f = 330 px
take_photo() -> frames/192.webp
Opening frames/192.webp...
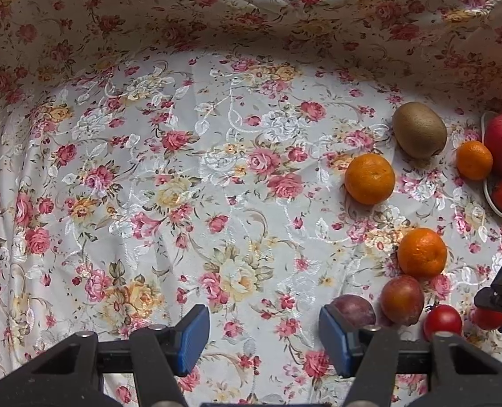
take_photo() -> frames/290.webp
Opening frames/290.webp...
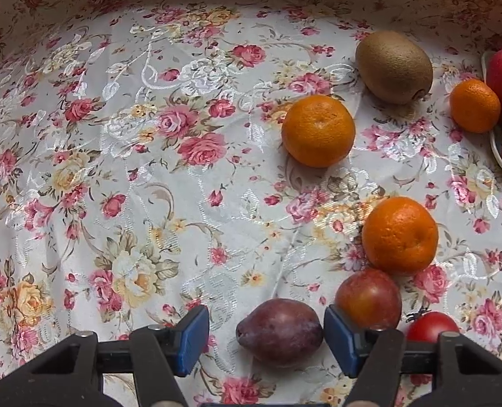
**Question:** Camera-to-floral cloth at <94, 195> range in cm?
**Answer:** 19.9

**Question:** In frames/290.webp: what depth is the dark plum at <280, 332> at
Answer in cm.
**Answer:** 14.6

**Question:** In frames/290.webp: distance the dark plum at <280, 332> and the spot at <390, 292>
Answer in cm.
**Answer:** 5.7

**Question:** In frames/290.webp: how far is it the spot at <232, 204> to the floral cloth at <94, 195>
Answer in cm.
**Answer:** 9.1

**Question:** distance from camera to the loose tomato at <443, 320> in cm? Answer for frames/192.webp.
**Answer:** 21.7

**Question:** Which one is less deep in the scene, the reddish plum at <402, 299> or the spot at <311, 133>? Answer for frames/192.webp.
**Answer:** reddish plum at <402, 299>

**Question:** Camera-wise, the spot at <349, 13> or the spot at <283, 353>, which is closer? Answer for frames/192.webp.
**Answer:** spot at <283, 353>

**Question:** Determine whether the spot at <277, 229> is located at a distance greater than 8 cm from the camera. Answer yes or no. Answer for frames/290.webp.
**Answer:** Yes

